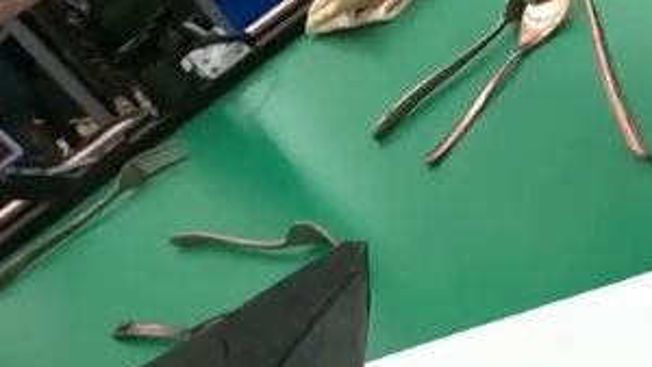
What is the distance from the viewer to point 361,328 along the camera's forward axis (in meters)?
0.098

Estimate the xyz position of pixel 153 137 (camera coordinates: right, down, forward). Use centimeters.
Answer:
(-16.7, -4.7, 74.0)

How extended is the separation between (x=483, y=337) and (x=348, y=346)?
4.90 inches

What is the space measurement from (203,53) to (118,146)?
130 millimetres

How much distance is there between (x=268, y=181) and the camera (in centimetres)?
51.4

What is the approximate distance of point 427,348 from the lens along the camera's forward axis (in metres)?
0.216

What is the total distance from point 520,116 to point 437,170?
0.055m

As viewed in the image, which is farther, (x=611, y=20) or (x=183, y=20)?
(x=183, y=20)

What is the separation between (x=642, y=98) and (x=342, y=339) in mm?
289

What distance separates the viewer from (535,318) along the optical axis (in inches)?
7.83

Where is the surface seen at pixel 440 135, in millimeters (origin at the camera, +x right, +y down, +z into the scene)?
(69, -29, 416)

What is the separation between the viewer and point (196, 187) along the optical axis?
0.586m

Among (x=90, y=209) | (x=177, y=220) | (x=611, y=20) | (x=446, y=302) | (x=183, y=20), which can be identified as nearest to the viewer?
(x=446, y=302)

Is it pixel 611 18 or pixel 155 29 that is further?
pixel 155 29

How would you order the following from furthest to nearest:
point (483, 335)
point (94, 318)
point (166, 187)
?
point (166, 187) → point (94, 318) → point (483, 335)

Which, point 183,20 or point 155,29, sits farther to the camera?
point 183,20

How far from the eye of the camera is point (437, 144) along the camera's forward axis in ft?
1.347

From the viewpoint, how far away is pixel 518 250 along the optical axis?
300 millimetres

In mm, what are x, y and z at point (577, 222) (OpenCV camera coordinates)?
(108, 17, 291)

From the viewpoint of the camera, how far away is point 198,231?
0.518m

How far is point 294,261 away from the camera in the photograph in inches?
16.10

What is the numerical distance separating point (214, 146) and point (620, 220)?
427mm

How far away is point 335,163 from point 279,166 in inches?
2.58
